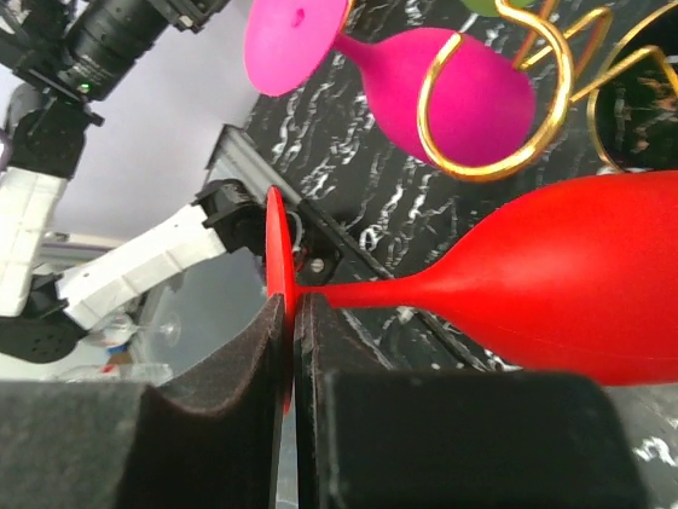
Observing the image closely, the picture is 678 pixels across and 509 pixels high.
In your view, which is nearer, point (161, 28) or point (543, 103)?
point (161, 28)

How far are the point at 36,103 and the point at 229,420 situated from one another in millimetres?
438

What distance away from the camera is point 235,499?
67 millimetres

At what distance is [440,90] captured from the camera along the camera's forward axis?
10.22 inches

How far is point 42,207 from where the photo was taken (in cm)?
44.2

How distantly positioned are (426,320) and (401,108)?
0.300 meters

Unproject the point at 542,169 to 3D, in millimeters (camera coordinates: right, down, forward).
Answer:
(186, -78, 439)

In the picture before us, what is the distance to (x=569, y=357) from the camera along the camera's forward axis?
5.76 inches

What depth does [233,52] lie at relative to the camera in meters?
0.793

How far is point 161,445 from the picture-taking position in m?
0.043

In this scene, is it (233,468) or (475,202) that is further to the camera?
(475,202)

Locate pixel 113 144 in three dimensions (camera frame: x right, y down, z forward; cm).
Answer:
(-37.8, -18.4, 77.5)

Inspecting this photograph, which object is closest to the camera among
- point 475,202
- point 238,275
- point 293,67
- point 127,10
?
point 293,67

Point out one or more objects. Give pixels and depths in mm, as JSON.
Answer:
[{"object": "bowl", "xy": [586, 277], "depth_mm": 140}]

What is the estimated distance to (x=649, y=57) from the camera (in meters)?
0.369

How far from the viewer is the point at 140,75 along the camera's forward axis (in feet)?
2.408

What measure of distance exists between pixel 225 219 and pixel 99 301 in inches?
6.89

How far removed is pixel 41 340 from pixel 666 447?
1.949ft
